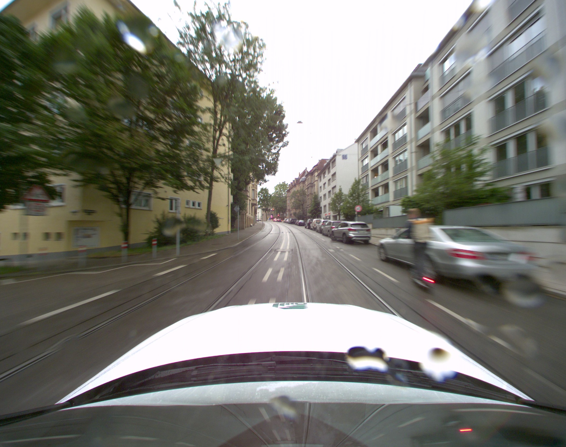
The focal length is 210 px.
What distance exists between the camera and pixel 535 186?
10816 mm

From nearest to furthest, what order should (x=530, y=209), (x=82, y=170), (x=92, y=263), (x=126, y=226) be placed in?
(x=530, y=209) < (x=92, y=263) < (x=82, y=170) < (x=126, y=226)

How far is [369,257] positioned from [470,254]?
4.60m

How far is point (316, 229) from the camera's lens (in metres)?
29.6

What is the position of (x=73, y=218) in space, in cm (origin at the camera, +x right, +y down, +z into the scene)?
(-1278, -20, 1265)

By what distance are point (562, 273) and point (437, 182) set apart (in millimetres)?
6624

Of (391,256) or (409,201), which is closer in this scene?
(391,256)

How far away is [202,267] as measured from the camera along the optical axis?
7474mm

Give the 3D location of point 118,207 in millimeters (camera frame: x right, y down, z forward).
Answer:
(-11463, -1018, 14387)

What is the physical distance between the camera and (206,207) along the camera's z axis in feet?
73.6

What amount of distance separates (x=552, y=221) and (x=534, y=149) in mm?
7191

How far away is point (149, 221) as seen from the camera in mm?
16382

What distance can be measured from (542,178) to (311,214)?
161 ft

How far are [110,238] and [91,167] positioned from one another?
4.87m

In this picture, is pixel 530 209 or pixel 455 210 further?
pixel 455 210

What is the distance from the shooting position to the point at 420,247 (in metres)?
4.90

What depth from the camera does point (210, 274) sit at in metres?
6.37

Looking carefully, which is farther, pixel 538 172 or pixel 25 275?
pixel 538 172

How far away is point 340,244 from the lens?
13880mm

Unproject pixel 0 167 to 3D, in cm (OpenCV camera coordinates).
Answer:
(-1303, -247, 963)

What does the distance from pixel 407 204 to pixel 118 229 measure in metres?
19.8

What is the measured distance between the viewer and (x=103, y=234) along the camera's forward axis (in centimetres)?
1359

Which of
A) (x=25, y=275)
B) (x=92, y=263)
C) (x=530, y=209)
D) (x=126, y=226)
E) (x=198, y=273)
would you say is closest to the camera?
(x=198, y=273)
